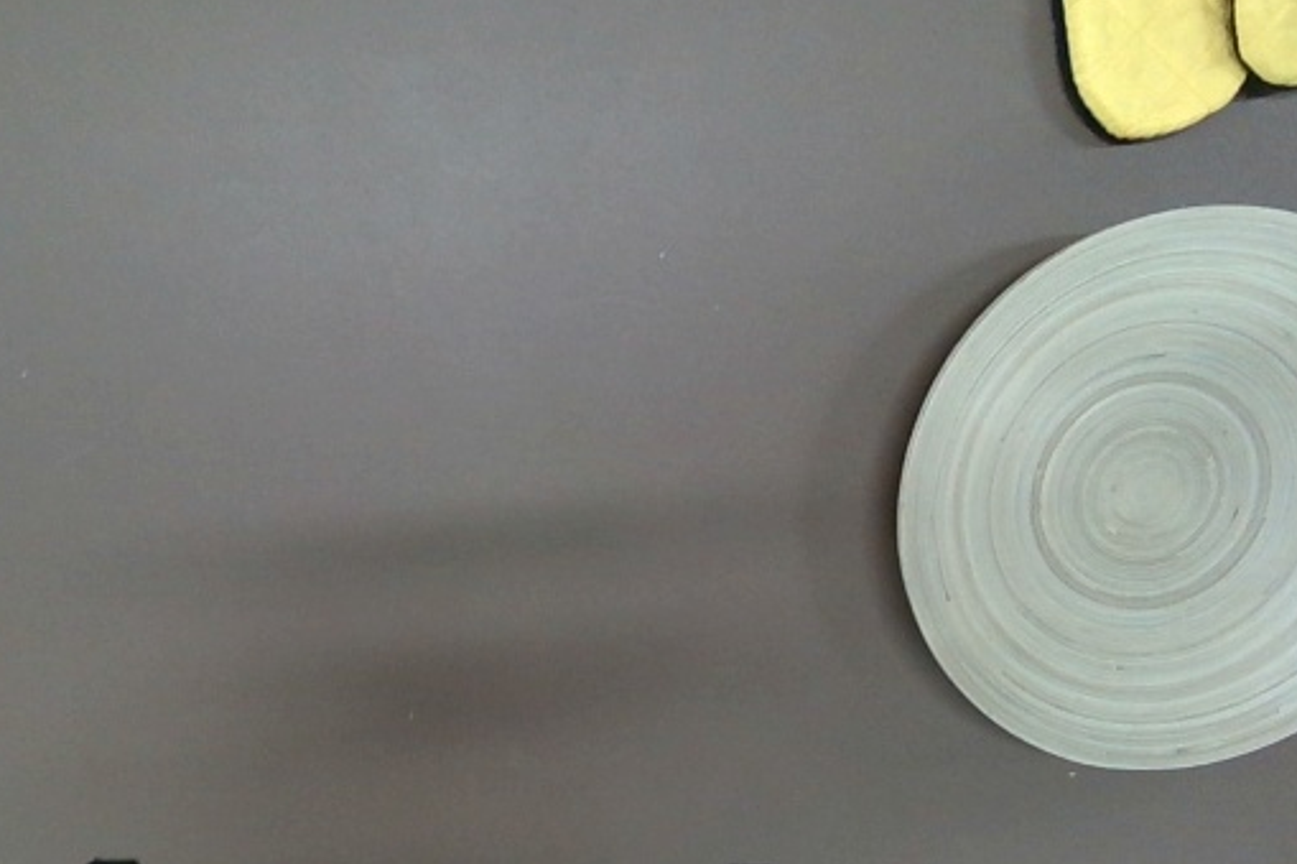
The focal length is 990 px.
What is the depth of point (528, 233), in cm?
51.3
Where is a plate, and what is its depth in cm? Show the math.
Pixel: (1102, 505)
Edge pixels: (1103, 233), (1103, 765)
Apparent size = 765 - 233 = 532 px
True size: about 28.6 cm
Distance from the camera = focal length * true size / apparent size = 990 * 28.6 / 532 = 53.2 cm
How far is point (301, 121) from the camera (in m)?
0.503
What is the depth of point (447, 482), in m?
0.536
